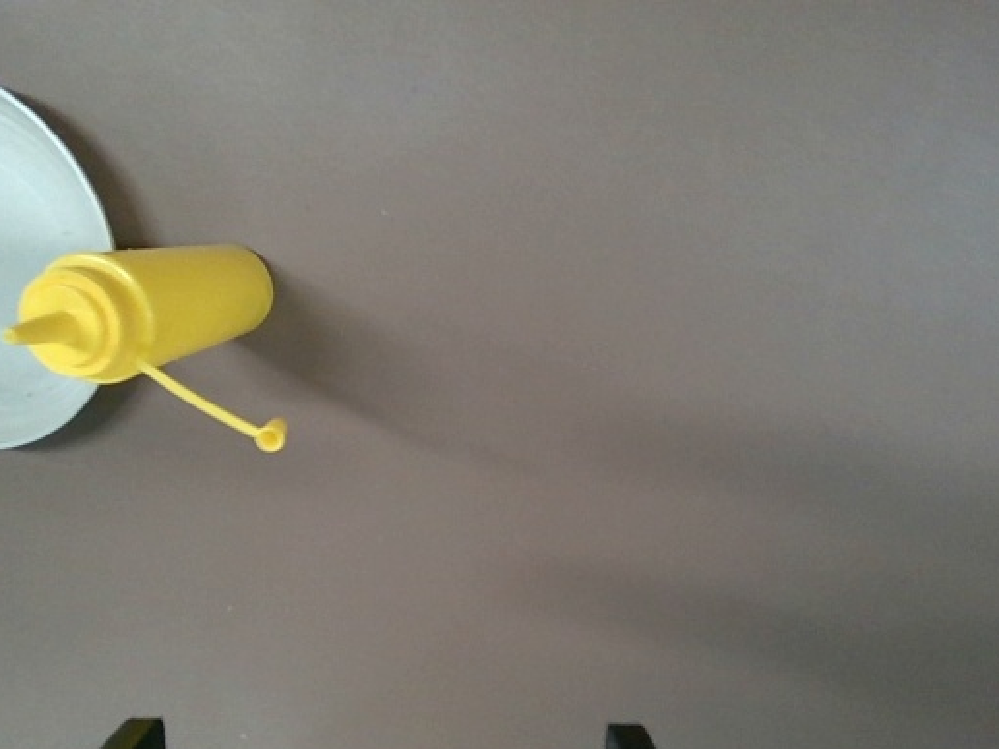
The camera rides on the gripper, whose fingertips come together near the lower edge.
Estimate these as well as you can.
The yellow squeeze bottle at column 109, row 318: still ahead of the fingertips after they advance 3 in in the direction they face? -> Yes
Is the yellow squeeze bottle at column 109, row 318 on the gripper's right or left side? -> Left
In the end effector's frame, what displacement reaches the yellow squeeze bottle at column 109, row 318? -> Left: 4.1 in, then up: 3.9 in, then forward: 4.2 in
